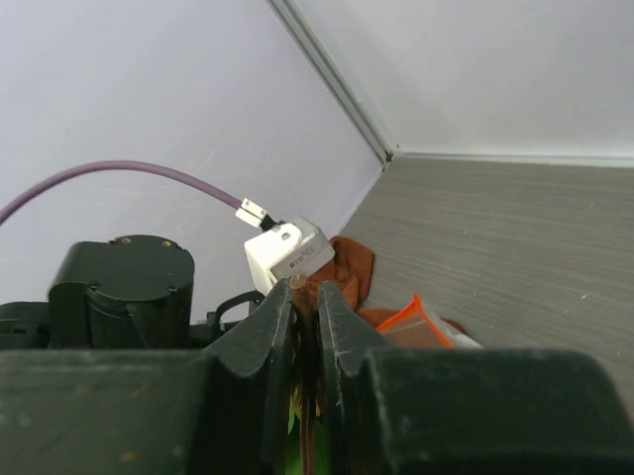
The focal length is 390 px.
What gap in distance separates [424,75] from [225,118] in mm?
364

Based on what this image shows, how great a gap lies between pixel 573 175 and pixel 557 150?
0.068m

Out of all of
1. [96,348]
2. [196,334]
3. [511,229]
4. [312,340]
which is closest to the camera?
[312,340]

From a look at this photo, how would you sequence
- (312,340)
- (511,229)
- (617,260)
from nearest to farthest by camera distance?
(312,340) < (617,260) < (511,229)

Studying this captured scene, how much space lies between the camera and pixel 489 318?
1.724 feet

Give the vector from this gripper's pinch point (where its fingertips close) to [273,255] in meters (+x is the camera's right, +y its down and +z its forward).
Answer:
(-0.021, -0.009, 0.092)

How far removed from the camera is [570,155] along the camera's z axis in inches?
23.97

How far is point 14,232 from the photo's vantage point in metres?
0.563

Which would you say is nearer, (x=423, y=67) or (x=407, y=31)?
(x=407, y=31)

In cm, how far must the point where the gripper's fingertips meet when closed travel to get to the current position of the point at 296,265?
9.7

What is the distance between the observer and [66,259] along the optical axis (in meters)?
0.201

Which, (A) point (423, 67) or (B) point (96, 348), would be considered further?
(A) point (423, 67)

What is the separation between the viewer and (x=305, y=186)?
845mm

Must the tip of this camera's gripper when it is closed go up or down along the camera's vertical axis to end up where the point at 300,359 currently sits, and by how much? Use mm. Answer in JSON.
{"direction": "down", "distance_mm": 18}

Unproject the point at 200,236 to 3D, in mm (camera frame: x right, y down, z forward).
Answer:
(-209, -11, 732)

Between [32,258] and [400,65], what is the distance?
2.252 ft

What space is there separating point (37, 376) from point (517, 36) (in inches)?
25.37

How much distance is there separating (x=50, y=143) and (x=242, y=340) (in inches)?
24.55

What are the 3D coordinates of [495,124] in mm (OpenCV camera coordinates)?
(319, -204, 670)

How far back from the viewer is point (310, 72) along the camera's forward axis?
2.603 feet

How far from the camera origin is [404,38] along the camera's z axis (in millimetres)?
642

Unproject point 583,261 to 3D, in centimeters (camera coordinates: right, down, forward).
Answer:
(35.0, 2.5, 49.5)

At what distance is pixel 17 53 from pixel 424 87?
63.1 centimetres

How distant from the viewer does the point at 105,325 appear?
19.7 centimetres

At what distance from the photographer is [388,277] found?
679 millimetres

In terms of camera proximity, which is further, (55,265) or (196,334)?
(55,265)

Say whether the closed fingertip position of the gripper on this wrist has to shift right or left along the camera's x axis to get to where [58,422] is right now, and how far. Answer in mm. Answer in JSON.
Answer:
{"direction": "left", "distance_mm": 18}
